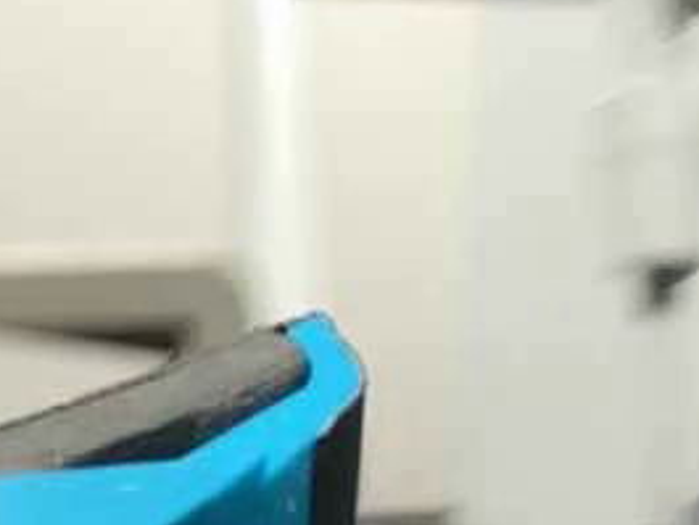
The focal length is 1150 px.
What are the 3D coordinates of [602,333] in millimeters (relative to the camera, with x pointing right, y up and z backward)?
(137, -38, -667)

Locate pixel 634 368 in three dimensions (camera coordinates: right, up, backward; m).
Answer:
(0.149, -0.055, -0.646)

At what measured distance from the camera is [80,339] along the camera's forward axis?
341mm

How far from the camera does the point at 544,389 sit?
70.7cm

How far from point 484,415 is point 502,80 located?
212 millimetres

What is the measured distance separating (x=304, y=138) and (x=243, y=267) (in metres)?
0.048

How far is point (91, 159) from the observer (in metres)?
0.885

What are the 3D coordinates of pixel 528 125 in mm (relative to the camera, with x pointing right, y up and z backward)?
(106, 83, -713)

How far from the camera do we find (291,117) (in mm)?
376

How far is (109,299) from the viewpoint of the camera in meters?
0.340

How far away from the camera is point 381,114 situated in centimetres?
98.4

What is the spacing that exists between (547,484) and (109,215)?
1.280ft

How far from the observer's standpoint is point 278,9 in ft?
1.261

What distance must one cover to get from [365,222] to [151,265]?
0.648m

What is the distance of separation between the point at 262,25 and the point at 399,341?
0.646 metres

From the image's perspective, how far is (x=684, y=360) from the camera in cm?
61.7

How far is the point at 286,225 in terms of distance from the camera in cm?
36.7
